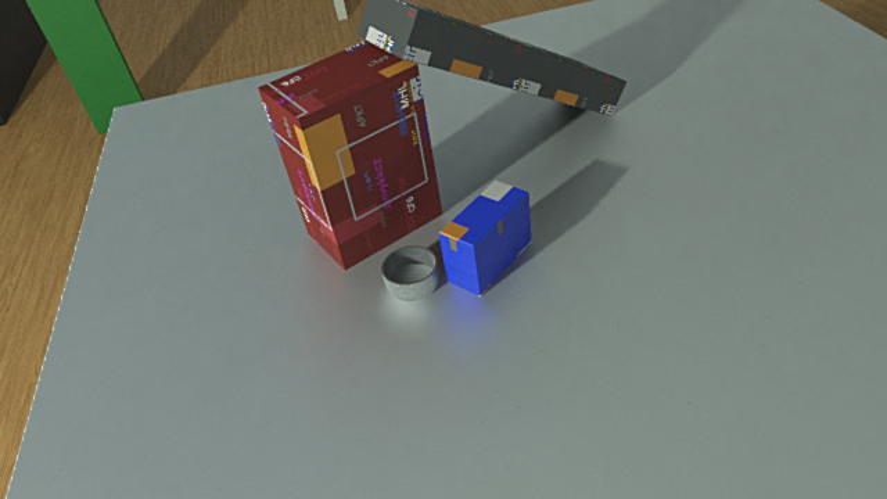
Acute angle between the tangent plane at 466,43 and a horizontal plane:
90 deg
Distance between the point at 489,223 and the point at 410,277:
77mm
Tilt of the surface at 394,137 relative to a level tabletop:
90 deg
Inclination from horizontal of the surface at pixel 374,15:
56 deg
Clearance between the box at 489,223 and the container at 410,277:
5mm
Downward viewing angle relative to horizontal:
42 deg
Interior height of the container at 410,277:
16mm
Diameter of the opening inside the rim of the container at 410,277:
37mm
